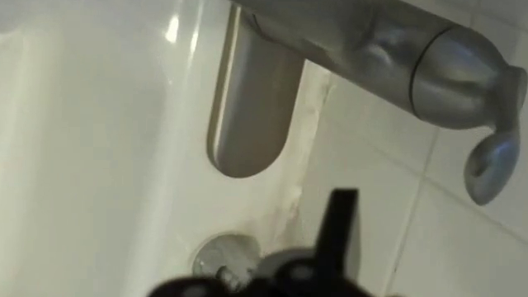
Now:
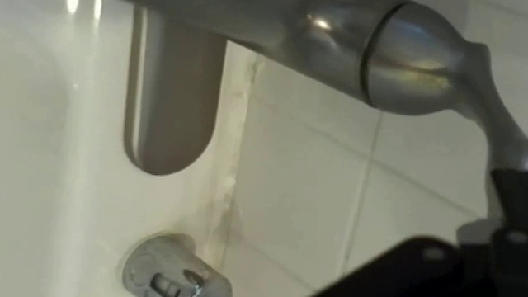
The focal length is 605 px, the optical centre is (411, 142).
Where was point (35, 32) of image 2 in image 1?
[144, 42]
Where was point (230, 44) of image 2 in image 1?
[307, 64]
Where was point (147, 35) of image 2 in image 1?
[235, 53]
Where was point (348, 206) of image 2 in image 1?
[400, 221]
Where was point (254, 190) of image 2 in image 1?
[317, 202]
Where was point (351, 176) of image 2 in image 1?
[404, 193]
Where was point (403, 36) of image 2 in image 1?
[451, 55]
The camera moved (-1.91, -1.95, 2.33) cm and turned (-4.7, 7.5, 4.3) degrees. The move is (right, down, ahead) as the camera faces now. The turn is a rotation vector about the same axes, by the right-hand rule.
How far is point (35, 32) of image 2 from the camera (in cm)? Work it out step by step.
Match in image 1: (144, 42)
Lens distortion: small
With the camera's turn undone = (144, 42) rotated by (4.7, -7.5, -4.3) degrees = (28, 6)
Parallax in y = 6 - 32 = -26 px
Pixels from centre = 6 - 142 = -136 px
Depth = (focal length * move down - pixels from centre * move ahead) / parallax = (605 * (-1.95) - (-136) * 2.33) / (-26) = (-1179.75 - (-316.88)) / (-26) = -862.87 / (-26) = 33.2 cm
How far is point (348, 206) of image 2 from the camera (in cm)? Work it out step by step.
Match in image 1: (400, 221)
Lens distortion: small
With the camera's turn undone = (400, 221) rotated by (4.7, -7.5, -4.3) degrees = (325, 175)
Parallax in y = 175 - 206 = -31 px
Pixels from centre = 175 - 142 = 33 px
Depth = (focal length * move down - pixels from centre * move ahead) / parallax = (605 * (-1.95) - 33 * 2.33) / (-31) = (-1179.75 - 76.89) / (-31) = -1256.64 / (-31) = 40.5 cm
